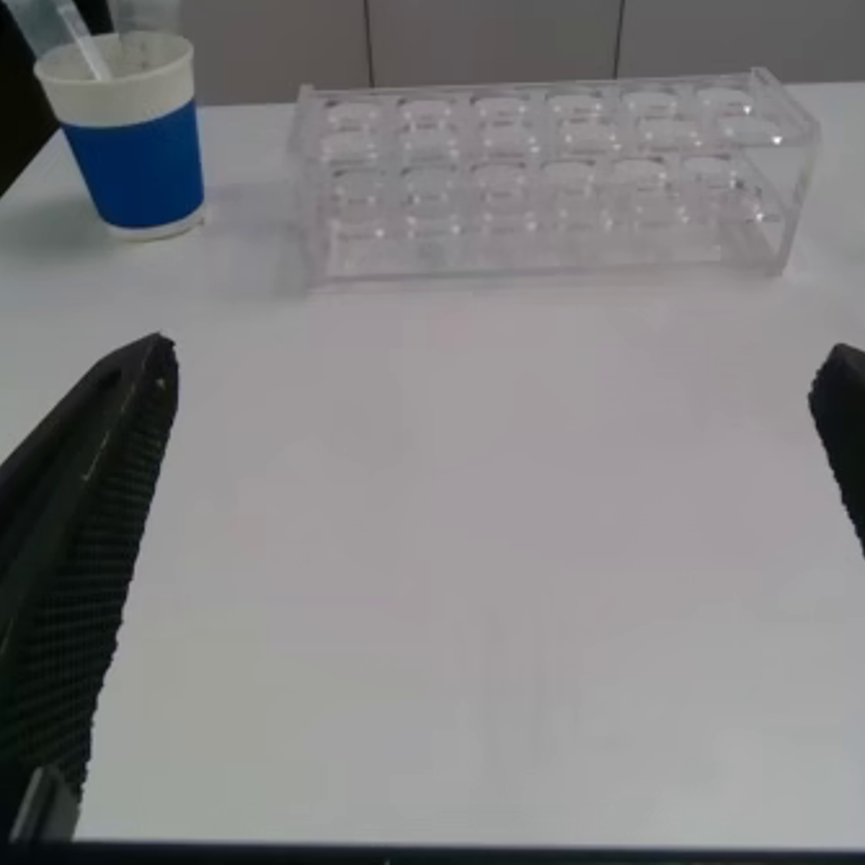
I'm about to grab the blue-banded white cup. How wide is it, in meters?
around 0.063 m

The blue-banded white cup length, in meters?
around 0.104 m

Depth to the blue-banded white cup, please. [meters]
around 0.406 m

